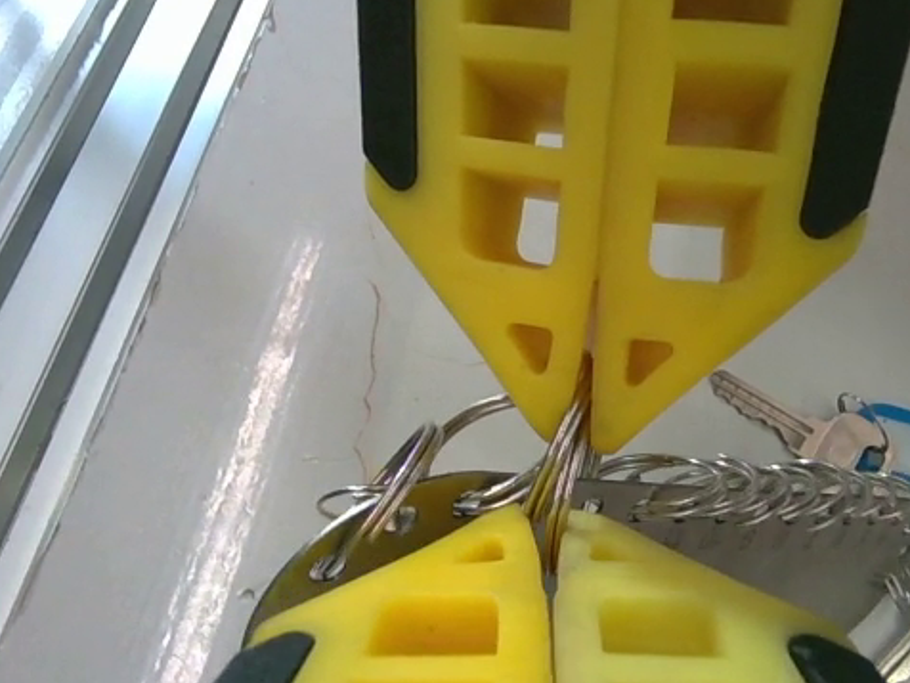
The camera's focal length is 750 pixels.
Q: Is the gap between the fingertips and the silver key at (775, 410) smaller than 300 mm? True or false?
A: true
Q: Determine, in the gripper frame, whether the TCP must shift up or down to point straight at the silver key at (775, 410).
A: down
